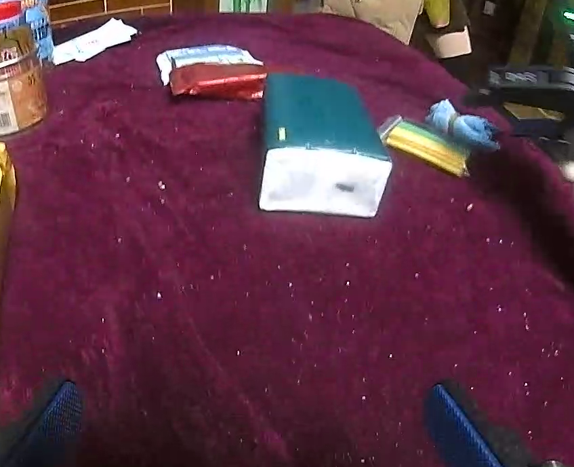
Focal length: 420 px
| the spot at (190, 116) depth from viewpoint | 15.7in |
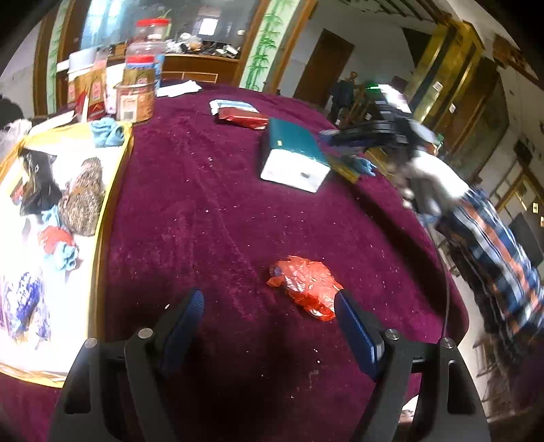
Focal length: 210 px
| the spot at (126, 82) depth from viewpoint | 8.9in |
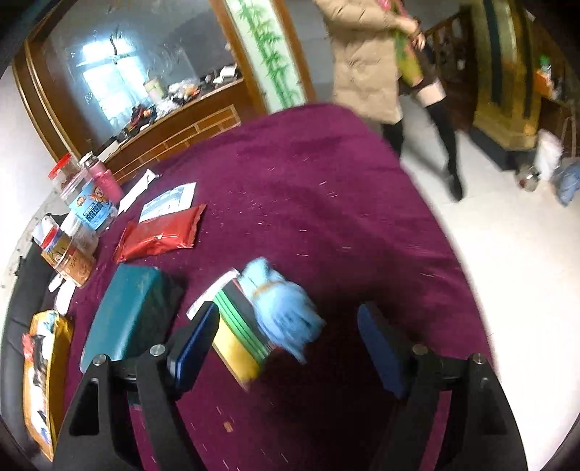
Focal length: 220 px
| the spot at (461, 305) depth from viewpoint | 5.1in |
